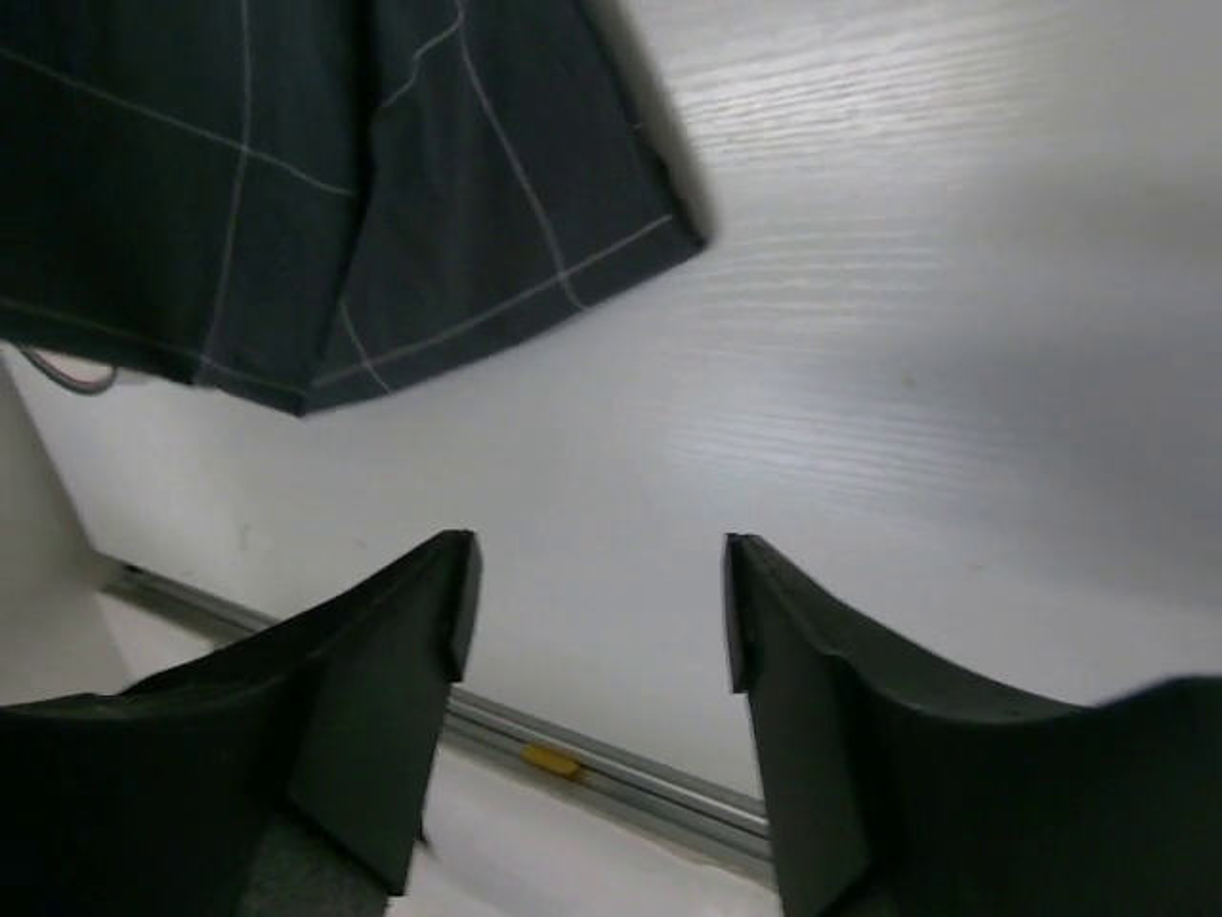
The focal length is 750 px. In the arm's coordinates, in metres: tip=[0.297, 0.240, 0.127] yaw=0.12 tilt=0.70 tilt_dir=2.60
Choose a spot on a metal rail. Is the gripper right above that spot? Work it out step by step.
Metal rail: pixel (575, 767)
Going straight down, the gripper lands at: (805, 384)
Error right in the picture ≈ -0.101 m
Error up in the picture ≈ -0.234 m
Picture right, in the arm's axes = (cos(yaw), sin(yaw)) = (cos(0.12), sin(0.12)) = (0.993, 0.120)
Picture up, in the arm's axes = (-sin(yaw), cos(yaw)) = (-0.120, 0.993)
Move = error right × picture right + error up × picture up = -0.101 × (0.993, 0.120) + (-0.234) × (-0.120, 0.993) = (-0.072, -0.244) m
Target = tip + move = (0.297, 0.240) + (-0.072, -0.244) = (0.225, -0.004) m
Distance to move = √((-0.072)² + (-0.244)²) = 0.254 m
Lined up (within 0.02 m)? 0.254 ≥ 0.02, so no
